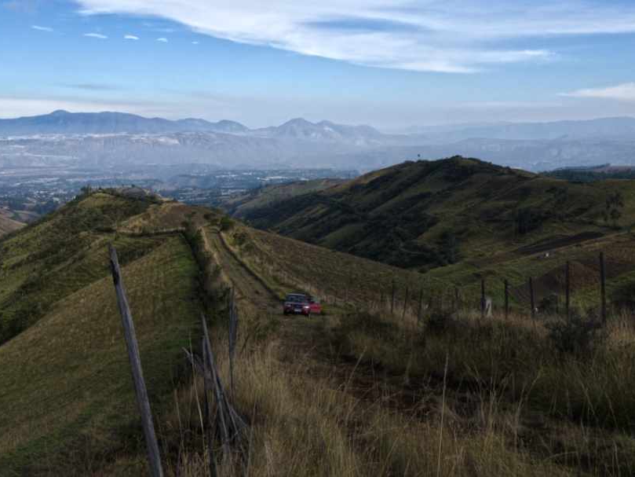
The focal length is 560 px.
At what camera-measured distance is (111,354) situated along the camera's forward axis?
19064 mm

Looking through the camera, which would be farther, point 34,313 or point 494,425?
point 34,313

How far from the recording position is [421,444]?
481 cm

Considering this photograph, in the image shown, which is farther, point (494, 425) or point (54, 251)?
point (54, 251)

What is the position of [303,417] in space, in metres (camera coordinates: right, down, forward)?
(-0.14, 1.78, 5.59)

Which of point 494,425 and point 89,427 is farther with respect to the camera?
point 89,427

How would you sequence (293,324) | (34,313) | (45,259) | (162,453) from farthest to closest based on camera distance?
(45,259), (34,313), (293,324), (162,453)

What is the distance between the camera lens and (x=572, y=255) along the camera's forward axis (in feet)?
253

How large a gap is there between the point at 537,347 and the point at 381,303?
40.3ft

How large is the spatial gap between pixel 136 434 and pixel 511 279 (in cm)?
6989

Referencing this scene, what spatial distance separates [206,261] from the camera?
38.6m

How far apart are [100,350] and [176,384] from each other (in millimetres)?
14492

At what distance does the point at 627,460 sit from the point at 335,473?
2.65 metres

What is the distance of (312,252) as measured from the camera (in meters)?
71.7

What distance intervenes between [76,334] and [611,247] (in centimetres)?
7246

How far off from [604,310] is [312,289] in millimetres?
30884

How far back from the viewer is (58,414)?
1189 cm

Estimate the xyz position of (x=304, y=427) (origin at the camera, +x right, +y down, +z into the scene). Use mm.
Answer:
(-125, 1817, 5430)

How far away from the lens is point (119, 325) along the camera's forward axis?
2661 cm

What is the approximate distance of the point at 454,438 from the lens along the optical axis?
456 centimetres

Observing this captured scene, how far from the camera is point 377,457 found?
5.02 meters

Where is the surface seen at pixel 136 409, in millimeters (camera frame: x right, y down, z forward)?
(-2706, 2565, 8309)

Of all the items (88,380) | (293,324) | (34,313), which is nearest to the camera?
(88,380)
